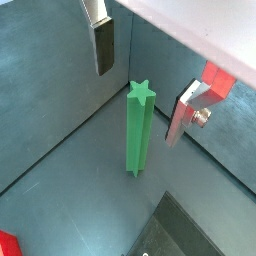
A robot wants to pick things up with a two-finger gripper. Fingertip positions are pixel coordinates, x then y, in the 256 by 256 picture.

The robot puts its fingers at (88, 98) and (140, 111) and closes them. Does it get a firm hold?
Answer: No

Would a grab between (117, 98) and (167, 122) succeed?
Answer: Yes

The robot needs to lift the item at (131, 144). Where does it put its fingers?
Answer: [[119, 110], [160, 116]]

